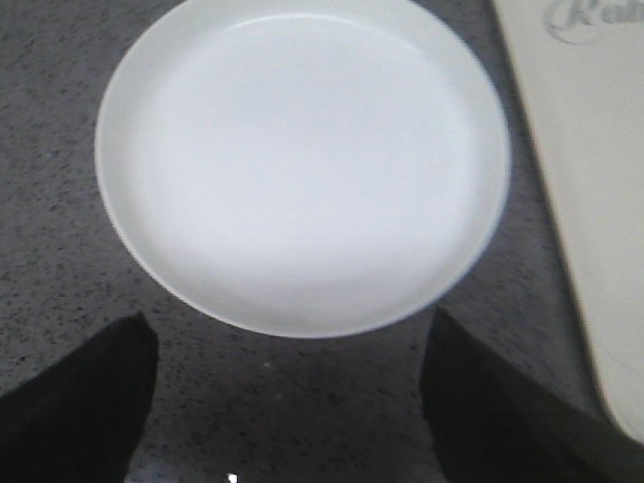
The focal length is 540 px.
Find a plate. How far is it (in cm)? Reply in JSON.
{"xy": [304, 150], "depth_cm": 26.9}
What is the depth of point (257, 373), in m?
0.231
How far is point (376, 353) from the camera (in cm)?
23.3
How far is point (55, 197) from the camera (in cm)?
26.6
